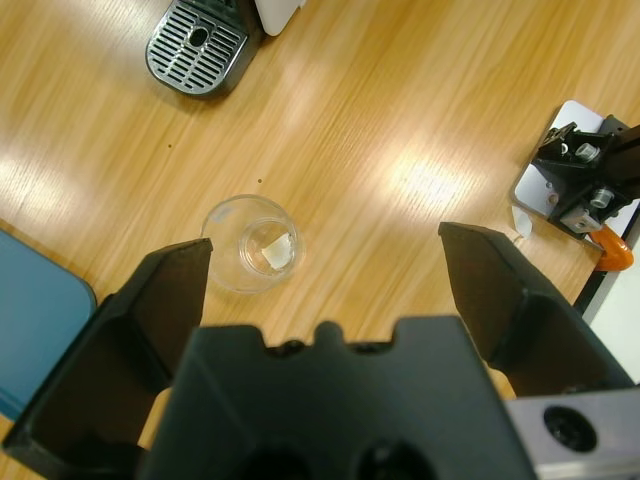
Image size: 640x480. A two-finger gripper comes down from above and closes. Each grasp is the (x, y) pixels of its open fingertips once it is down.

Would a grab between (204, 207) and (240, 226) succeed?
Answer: Yes

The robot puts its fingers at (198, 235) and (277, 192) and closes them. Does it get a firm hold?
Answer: Yes

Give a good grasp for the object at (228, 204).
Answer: [[245, 185], [246, 218]]

